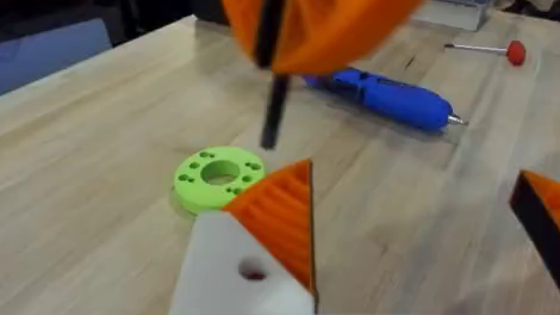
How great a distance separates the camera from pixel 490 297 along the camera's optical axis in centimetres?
32.9

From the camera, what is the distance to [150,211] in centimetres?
41.4

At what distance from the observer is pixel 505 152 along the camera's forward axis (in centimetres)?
47.8

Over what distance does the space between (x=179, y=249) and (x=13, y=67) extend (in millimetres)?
1336

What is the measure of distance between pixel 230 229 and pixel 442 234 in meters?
0.287

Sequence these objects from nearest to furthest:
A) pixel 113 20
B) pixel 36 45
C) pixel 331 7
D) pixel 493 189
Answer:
1. pixel 331 7
2. pixel 493 189
3. pixel 36 45
4. pixel 113 20

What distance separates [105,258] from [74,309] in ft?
0.160

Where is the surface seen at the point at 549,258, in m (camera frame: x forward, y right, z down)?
(0.164, 0.107, 0.040)

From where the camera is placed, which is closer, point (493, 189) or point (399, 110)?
point (493, 189)

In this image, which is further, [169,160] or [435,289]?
[169,160]

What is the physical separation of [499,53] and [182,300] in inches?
28.33

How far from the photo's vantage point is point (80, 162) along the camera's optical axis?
477mm

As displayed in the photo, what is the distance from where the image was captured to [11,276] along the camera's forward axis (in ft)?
1.178

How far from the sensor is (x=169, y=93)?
0.595 m

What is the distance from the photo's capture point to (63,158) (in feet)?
1.585

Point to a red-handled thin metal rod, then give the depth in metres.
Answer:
(516, 53), 0.653 metres

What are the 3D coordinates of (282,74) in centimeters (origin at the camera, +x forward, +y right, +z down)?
(10.8, 0.1, -2.1)

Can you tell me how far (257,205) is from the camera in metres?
0.167
